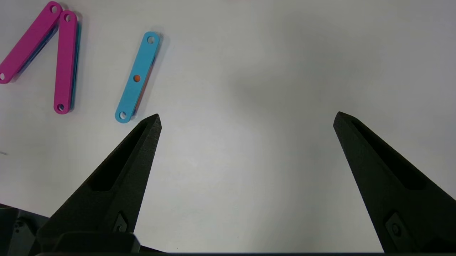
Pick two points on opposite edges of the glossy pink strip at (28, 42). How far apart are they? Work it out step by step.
True size ≈ 2.2 cm
Edge pixels: (21, 37), (36, 48)
Size in pixels = √((36 − 21)² + (48 − 37)²) = 19 px
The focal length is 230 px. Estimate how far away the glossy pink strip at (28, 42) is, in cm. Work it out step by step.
Distance from the camera = focal length × true size ÷ size in pixels = 230 × 2.2 ÷ 19 = 26.6 cm
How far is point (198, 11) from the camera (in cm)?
28.7
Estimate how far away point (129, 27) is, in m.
0.29
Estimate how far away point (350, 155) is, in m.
0.11
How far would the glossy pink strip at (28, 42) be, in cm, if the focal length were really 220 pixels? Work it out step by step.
Distance from the camera = focal length × true size ÷ size in pixels = 220 × 2.2 ÷ 19 = 25.5 cm
